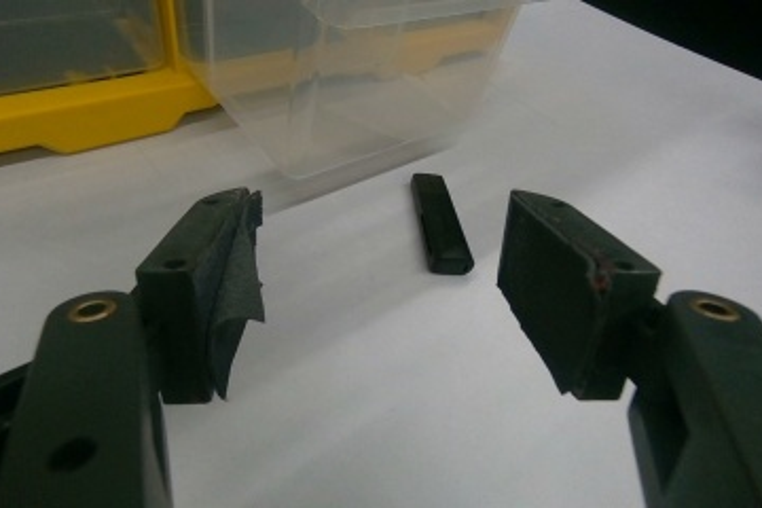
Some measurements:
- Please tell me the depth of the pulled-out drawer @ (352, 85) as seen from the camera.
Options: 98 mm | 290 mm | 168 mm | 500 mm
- 168 mm
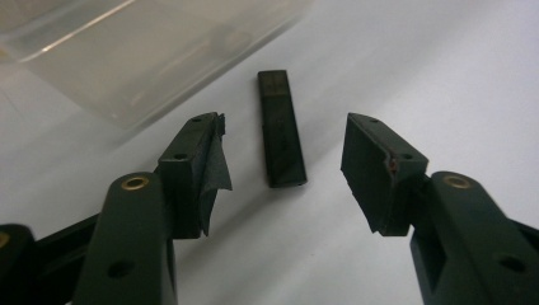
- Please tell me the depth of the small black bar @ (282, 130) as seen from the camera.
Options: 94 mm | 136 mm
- 136 mm
